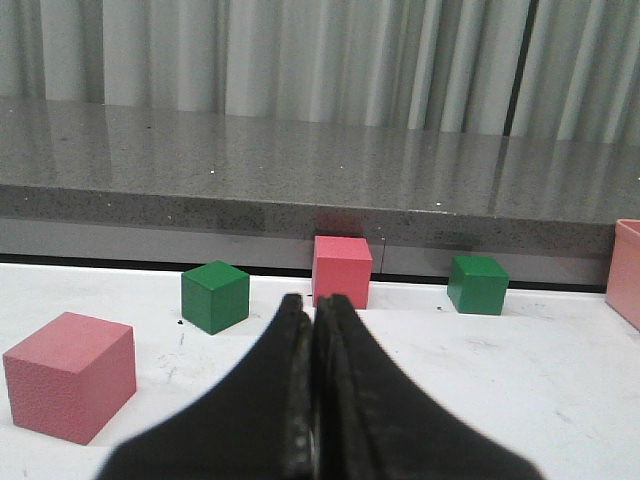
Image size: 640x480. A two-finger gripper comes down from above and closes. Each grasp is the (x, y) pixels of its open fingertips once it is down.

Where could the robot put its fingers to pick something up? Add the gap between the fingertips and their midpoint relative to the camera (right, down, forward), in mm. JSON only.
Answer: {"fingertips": [[174, 295], [258, 305]], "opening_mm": 86, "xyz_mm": [-105, 83, 491]}

